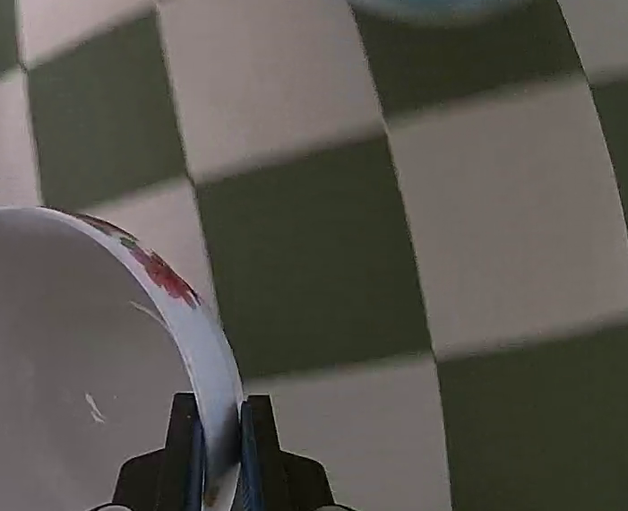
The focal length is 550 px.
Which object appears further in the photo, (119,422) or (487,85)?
(487,85)

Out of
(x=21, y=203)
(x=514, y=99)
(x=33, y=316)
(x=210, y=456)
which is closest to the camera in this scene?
(x=210, y=456)

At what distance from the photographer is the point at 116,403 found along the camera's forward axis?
0.150 meters

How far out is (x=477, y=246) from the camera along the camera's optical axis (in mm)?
192

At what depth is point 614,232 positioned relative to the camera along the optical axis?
0.590 feet

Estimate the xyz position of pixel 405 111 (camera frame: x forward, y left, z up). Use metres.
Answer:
(0.197, -0.035, 0.052)

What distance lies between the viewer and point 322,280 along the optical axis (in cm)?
20.6

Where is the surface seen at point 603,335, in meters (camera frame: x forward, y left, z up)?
(0.181, -0.107, -0.028)

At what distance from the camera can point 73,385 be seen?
15.2 cm

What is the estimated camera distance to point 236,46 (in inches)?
8.36

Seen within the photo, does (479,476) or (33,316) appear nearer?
(33,316)

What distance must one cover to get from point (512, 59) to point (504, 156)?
0.120 feet

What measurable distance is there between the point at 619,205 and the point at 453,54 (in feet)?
0.268

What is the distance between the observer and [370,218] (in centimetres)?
20.2

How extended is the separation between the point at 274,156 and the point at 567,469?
0.166 m

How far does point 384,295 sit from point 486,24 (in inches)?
4.28

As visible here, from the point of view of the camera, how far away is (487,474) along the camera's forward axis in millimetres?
192

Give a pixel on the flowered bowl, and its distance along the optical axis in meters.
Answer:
(62, 369), 0.152 meters
